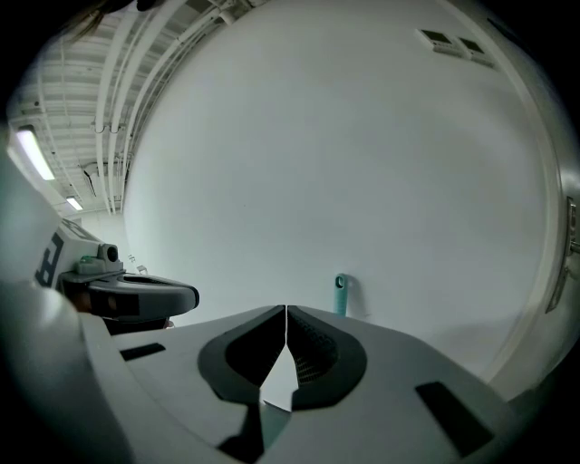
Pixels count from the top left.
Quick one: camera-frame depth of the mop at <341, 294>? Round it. ~9 in
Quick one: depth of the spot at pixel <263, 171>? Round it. ~11 in
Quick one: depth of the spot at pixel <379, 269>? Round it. ~8 in
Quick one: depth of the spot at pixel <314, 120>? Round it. ~8 in
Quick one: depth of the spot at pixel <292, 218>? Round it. ~10 in
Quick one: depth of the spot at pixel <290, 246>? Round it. ~11 in
